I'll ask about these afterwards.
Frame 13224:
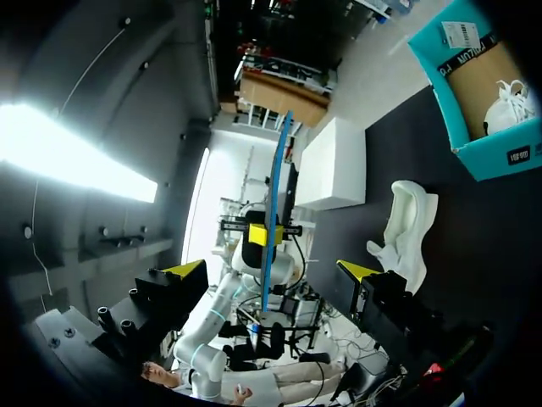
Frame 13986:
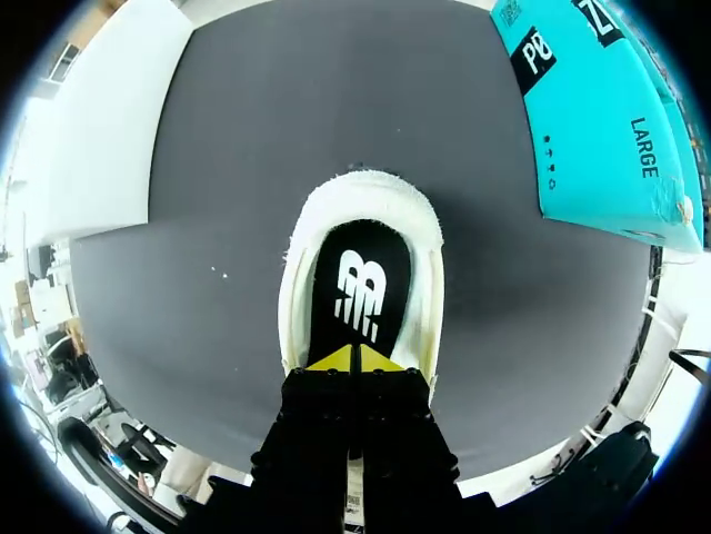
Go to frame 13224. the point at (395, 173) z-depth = 0.4 m
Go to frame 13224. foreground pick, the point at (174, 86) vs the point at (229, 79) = The point at (174, 86)
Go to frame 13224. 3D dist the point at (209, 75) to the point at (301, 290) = 4.8 m
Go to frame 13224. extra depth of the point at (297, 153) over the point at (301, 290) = 2.4 m
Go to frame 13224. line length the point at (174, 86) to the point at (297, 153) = 3.7 m
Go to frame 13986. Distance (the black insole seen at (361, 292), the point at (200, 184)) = 0.2 m
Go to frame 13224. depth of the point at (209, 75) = 3.4 m
